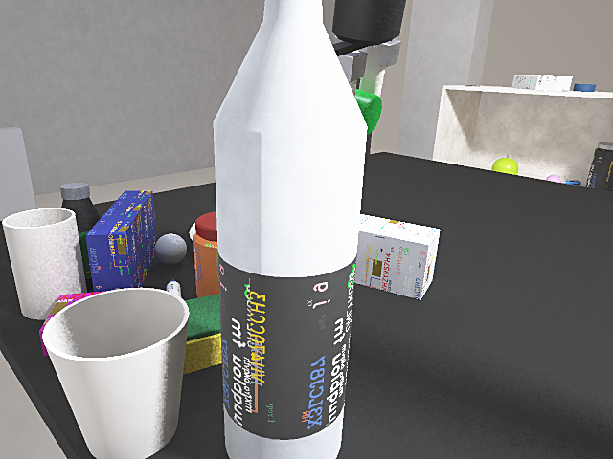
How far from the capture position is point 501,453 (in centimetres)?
32.0

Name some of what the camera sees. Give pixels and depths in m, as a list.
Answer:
- box (396, 256): 0.532 m
- ball (170, 249): 0.581 m
- mug (44, 258): 0.444 m

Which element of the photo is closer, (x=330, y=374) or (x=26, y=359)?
(x=330, y=374)

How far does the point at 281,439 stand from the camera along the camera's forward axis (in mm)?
275

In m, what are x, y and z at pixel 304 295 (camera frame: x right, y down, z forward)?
(-0.001, 0.037, 0.241)

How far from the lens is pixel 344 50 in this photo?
360 millimetres

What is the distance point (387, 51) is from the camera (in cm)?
40.7

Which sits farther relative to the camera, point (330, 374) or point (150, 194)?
point (150, 194)

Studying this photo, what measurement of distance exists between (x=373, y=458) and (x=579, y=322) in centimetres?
33.1

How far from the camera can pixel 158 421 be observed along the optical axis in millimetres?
299

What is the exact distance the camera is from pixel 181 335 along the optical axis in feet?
0.956

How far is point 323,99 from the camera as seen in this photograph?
21.6cm

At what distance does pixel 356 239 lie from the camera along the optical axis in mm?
261

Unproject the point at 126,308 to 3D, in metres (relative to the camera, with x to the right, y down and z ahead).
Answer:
(-0.141, 0.062, 0.338)

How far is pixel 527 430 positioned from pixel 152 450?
286mm

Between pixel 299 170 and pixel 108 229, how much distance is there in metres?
0.330

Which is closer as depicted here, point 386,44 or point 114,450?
point 114,450

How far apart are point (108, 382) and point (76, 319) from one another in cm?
7.4
